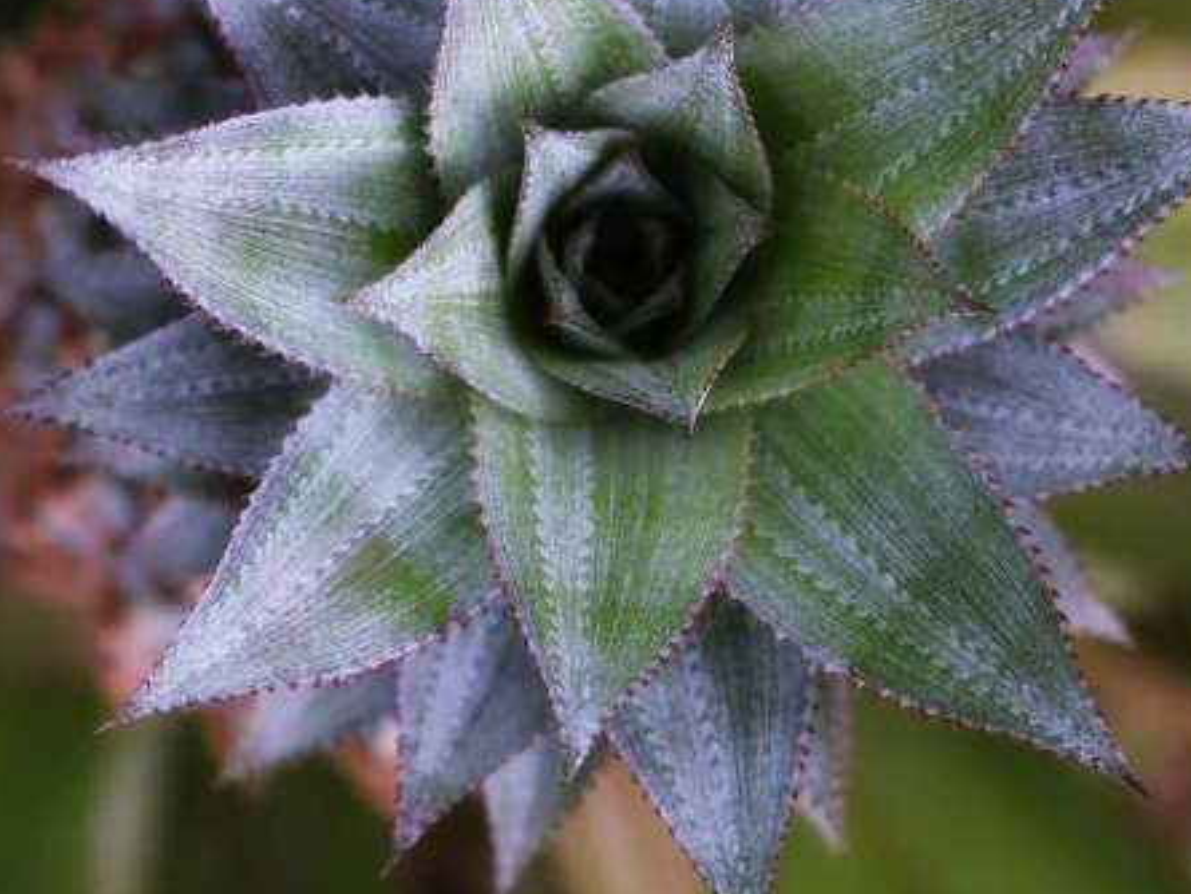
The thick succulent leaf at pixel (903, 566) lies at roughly 20.3 centimetres from the camera.
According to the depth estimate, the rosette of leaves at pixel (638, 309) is 22.2 centimetres from the camera.
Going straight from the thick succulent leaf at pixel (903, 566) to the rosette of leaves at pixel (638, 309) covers 3.6 centimetres.
